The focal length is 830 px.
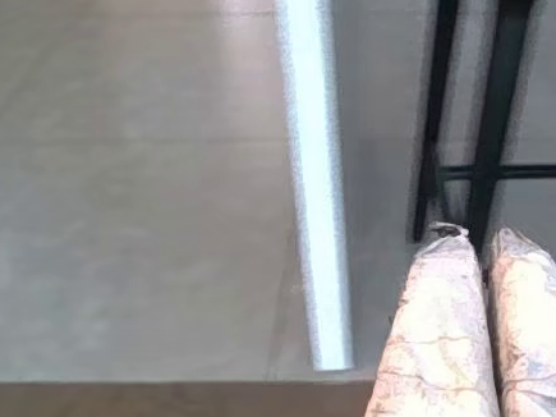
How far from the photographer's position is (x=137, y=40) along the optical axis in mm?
1997

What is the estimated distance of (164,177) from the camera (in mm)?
1484

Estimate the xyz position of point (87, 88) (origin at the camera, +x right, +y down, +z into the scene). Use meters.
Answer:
(-0.374, -0.236, 1.809)

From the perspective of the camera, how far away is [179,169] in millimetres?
1505

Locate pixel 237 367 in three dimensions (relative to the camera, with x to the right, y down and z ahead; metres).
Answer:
(-0.049, 0.206, 1.073)

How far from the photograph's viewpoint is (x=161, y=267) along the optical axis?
1269 millimetres

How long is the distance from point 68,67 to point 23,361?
923 millimetres

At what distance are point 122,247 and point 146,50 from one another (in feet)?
2.46

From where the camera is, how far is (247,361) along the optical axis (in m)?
1.08

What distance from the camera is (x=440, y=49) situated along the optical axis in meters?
1.04

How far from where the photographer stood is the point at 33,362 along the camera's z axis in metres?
1.13

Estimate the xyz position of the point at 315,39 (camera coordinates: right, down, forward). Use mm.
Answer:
(39, -155, 800)

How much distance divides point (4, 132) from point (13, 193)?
0.23 meters

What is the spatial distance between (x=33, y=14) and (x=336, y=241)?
58.52 inches

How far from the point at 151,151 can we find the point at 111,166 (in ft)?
0.25

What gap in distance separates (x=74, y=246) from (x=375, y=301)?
1.584 ft

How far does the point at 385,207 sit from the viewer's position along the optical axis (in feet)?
4.41

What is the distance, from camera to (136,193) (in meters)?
1.45
